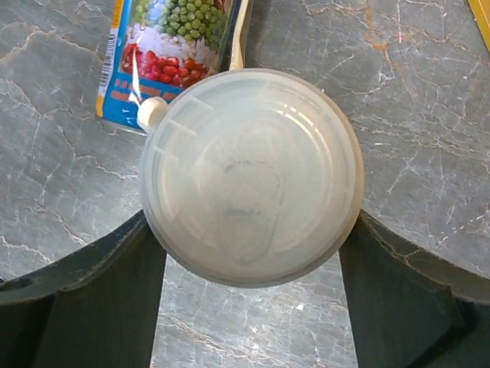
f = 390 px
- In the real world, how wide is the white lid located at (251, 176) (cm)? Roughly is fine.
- I'd estimate 7 centimetres.
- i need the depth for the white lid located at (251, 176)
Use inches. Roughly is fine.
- Its depth is about 4 inches.
